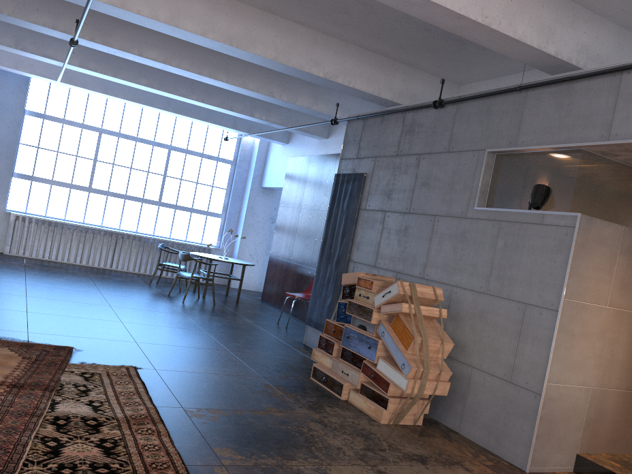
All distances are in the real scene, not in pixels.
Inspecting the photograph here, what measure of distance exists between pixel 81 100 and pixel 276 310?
6.26 meters

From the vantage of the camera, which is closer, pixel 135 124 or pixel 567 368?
pixel 567 368

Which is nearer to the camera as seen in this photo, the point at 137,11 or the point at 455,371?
the point at 455,371

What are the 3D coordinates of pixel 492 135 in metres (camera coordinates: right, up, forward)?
(1.74, 1.00, 5.92)

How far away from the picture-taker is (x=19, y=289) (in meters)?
8.69

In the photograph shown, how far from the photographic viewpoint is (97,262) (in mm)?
13212

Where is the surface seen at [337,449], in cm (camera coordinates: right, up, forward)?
(16, -161, 451)

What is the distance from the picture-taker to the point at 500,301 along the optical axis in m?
5.42

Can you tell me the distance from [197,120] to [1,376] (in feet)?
28.8

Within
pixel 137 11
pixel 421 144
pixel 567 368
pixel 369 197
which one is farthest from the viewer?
pixel 369 197

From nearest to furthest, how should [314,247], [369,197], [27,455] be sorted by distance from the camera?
[27,455] < [369,197] < [314,247]

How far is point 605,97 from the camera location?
15.8 feet

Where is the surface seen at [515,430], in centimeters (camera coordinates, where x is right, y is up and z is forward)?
(168, -163, 500)

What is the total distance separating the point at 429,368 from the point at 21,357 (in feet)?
11.6

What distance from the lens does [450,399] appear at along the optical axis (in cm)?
577

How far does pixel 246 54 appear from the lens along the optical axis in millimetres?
7022

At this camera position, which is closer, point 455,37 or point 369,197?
point 455,37

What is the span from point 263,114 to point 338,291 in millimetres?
4427

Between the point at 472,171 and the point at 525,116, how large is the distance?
0.77 m

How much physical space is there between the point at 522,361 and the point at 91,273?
9.34m

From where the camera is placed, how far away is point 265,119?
11.1m

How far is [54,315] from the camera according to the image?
7.39m

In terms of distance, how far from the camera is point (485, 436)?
17.3 feet
